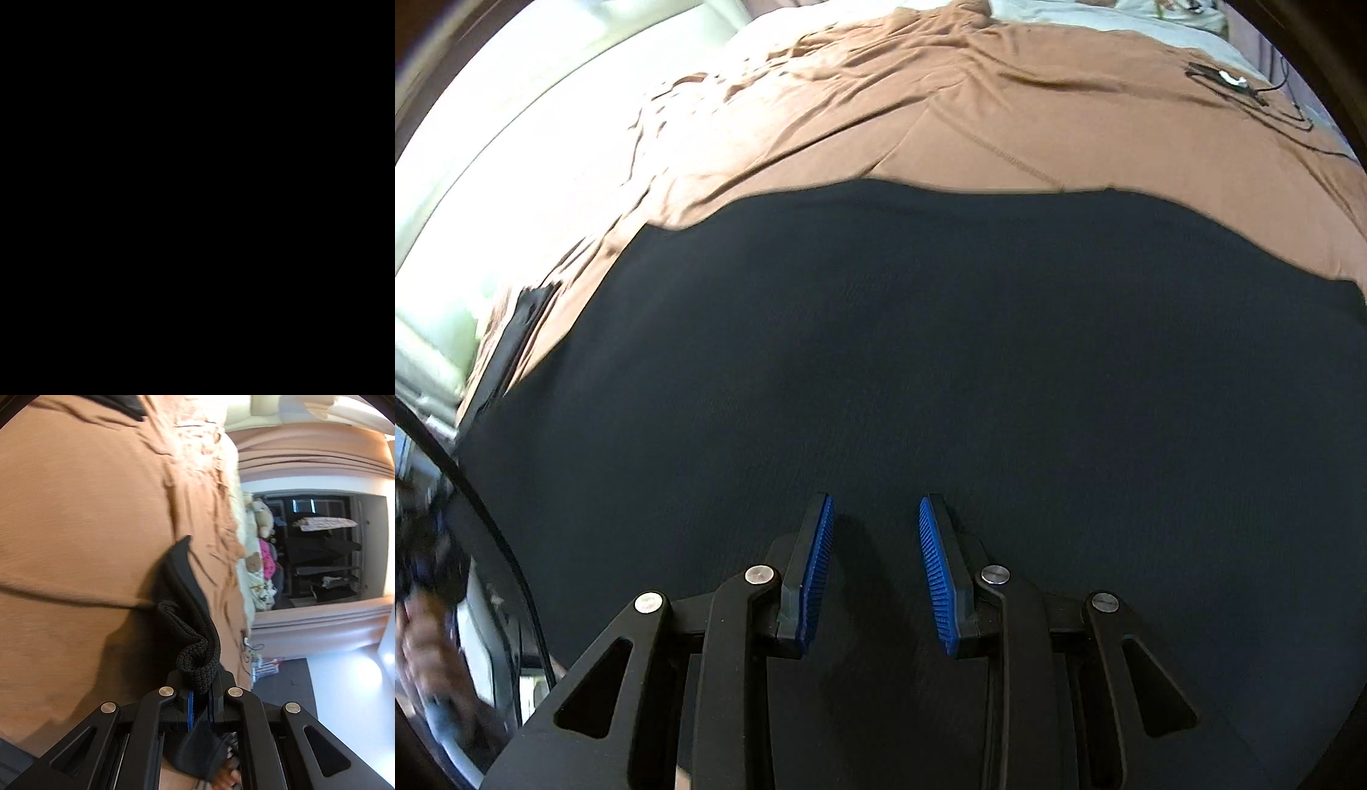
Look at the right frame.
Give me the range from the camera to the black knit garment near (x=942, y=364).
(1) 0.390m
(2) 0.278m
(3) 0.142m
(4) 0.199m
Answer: (3)
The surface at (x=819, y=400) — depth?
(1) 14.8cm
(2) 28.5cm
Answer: (1)
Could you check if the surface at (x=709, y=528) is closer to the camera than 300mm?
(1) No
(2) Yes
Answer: (2)
